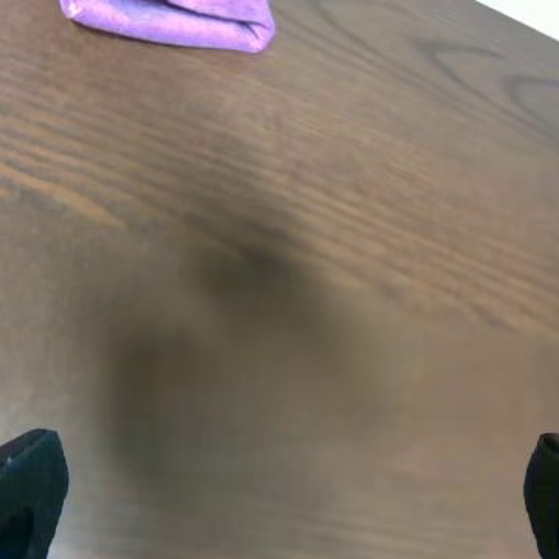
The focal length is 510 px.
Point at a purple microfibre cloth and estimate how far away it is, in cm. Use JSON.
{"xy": [199, 28], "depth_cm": 33.3}
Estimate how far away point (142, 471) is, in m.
0.245
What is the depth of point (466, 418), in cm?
32.6
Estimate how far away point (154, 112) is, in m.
0.317
